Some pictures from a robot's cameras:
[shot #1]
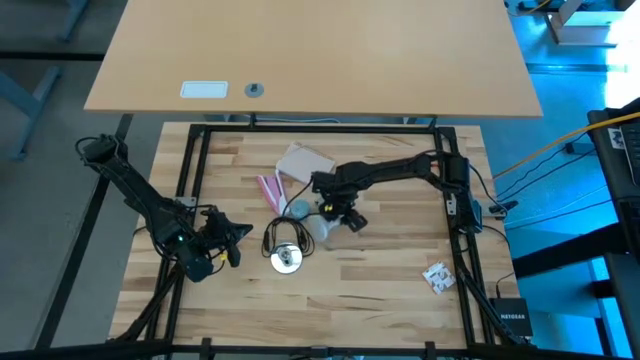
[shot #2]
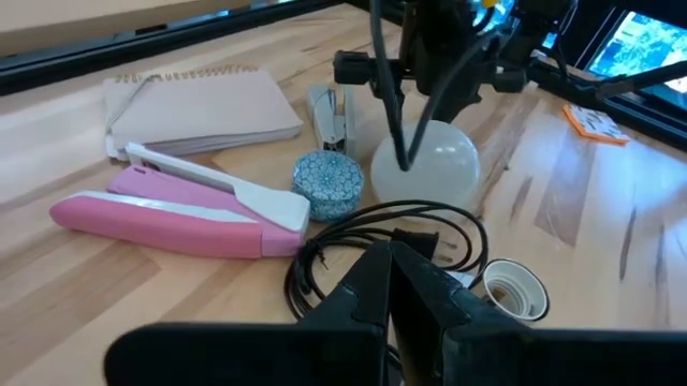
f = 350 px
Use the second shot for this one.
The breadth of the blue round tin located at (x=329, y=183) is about 0.06 metres.
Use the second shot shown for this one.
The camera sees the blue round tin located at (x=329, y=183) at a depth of 0.28 metres.
